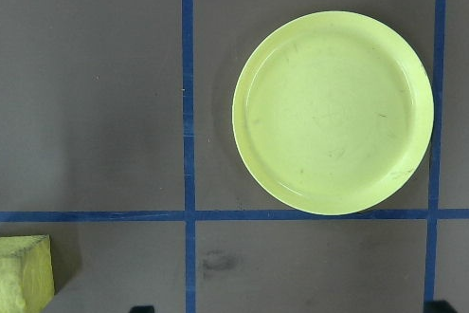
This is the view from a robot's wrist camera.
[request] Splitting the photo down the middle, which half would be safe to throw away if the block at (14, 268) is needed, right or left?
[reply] right
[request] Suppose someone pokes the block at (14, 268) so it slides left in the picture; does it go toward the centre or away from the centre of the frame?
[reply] away from the centre
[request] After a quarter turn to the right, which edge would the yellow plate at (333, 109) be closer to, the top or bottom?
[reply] bottom
